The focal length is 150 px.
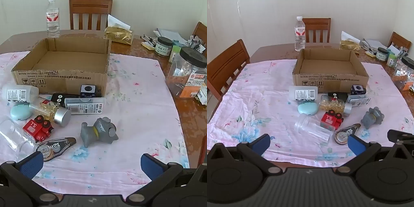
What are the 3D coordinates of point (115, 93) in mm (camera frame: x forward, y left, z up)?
(410, -33, 26)

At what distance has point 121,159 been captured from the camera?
0.28m

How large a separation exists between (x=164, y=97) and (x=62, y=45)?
15.95 inches

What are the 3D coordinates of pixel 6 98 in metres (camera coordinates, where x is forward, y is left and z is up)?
(0.313, 0.235, 0.017)

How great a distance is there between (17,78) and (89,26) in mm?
1150

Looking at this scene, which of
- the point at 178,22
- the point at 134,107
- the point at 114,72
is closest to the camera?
the point at 134,107

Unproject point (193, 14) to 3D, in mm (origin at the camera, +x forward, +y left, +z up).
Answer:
(1155, -950, 950)

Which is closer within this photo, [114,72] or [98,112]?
[98,112]

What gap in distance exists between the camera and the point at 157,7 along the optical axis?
1.18 m

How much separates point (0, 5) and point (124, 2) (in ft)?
4.14

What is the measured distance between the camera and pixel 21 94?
313mm

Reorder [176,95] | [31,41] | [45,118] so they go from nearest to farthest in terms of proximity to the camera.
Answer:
[45,118] → [176,95] → [31,41]

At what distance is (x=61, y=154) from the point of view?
275 mm

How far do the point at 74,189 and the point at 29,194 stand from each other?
210 mm

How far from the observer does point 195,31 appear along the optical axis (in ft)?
3.99

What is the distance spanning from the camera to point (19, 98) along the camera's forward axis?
31.4 centimetres

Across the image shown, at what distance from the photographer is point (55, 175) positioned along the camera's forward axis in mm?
242

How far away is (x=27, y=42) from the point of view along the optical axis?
654 millimetres

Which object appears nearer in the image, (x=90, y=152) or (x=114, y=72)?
(x=90, y=152)

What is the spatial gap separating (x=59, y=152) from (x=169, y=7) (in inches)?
61.47

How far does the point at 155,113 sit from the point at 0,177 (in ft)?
1.21

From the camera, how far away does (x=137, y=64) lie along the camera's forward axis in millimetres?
537
